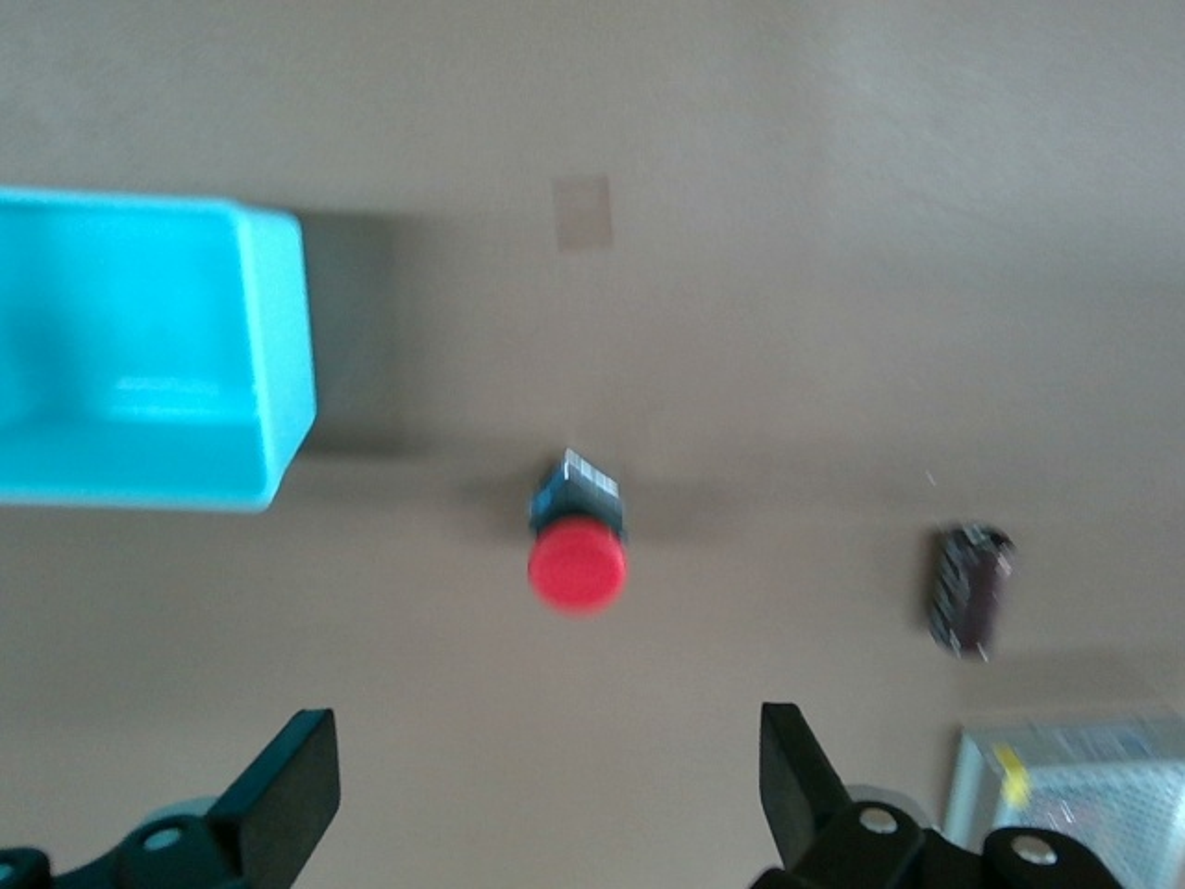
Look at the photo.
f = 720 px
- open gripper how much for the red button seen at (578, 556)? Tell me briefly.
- Maybe 3.8 cm.
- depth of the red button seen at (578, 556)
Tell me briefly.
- Roughly 27.6 cm.
